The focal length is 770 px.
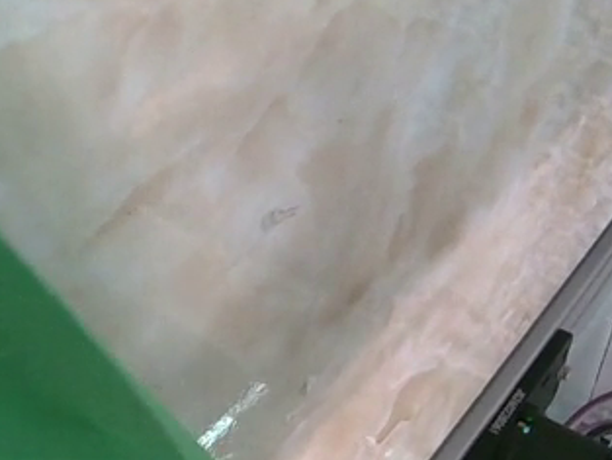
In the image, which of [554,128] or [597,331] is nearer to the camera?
[554,128]

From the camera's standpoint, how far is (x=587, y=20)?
1.119 feet

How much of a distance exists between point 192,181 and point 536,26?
183 millimetres

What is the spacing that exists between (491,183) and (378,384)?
0.303 ft

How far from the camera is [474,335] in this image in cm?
37.6

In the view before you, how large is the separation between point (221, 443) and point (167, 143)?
3.72 inches

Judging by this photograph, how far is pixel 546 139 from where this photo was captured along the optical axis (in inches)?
13.96

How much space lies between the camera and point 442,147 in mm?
258

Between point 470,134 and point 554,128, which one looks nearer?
point 470,134

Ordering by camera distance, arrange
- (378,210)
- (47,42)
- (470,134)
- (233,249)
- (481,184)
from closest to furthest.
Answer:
(47,42), (233,249), (378,210), (470,134), (481,184)

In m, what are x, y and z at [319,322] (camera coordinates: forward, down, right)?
(0.229, 0.027, 0.004)

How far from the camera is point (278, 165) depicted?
0.593ft

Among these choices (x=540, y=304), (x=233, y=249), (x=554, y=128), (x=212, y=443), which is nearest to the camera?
(x=233, y=249)

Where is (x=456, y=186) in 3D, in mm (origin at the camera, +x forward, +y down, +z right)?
(282, -15, 54)

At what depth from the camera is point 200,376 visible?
18.4cm

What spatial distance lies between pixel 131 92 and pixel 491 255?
0.807 feet

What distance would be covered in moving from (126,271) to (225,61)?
1.79 inches

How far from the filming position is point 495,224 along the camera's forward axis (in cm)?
33.7

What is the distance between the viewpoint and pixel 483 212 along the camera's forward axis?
31.9 cm

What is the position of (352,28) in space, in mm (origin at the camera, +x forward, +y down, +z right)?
(186, -48, 11)

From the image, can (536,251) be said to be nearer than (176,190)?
No

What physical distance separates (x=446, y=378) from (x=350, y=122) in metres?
0.198

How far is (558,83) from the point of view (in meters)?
0.340
